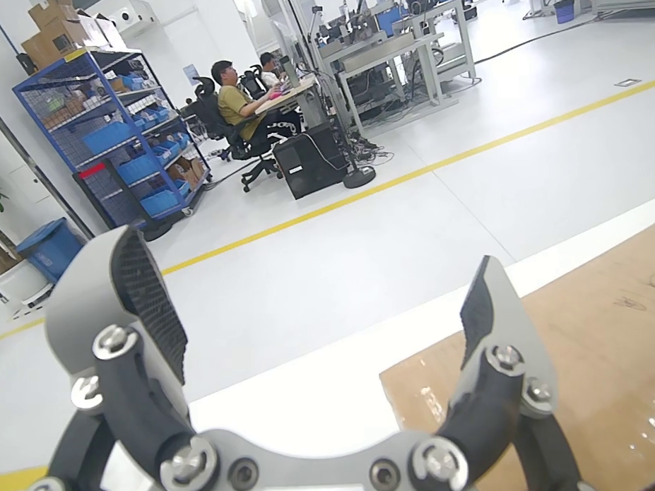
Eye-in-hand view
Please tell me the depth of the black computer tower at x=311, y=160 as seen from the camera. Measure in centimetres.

264 centimetres or so.

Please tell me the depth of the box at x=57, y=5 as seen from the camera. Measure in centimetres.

265 centimetres or so.

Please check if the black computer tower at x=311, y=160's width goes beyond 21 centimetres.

Yes

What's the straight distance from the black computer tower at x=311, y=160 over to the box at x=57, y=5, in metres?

Somewhere around 2.54 metres.

